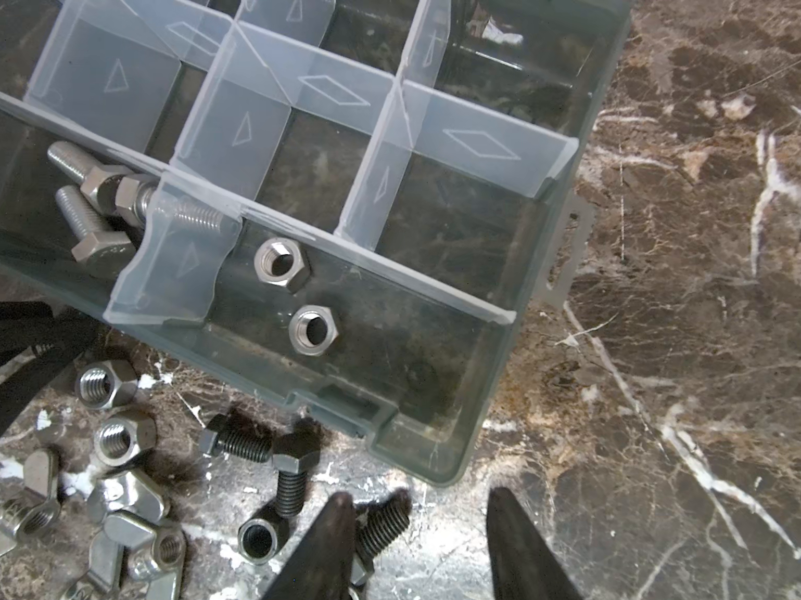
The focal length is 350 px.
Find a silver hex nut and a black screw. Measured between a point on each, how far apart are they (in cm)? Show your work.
Silver hex nut: at (101, 183), depth: about 17.6 cm
Black screw: at (226, 438), depth: about 17.5 cm
Gap in the image plane: about 13.5 cm
Depth gap = 17.6 - 17.5 = 0.1 cm
Straight-line distance = sqrt(gap in the image plane^2 + depth gap^2) = sqrt(13.5^2 + 0.1^2) = 13.5 cm
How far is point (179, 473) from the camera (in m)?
0.189
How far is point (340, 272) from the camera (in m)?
0.190
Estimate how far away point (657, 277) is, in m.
0.180
